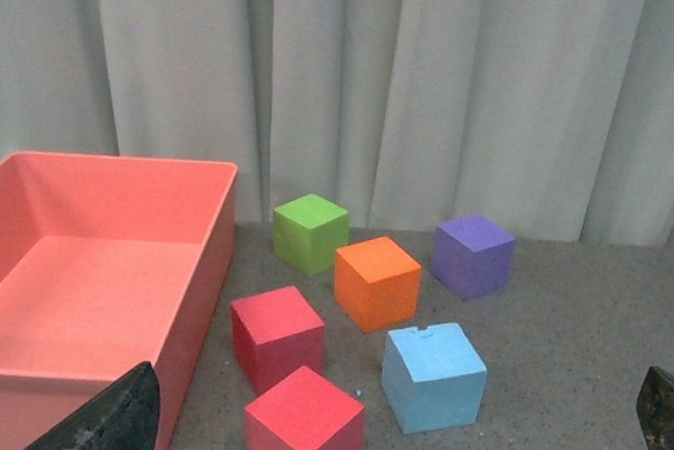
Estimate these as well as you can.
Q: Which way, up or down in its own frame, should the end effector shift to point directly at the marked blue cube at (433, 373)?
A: down
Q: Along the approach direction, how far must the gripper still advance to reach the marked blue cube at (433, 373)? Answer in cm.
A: about 25 centimetres
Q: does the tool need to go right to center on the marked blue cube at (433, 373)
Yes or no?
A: yes
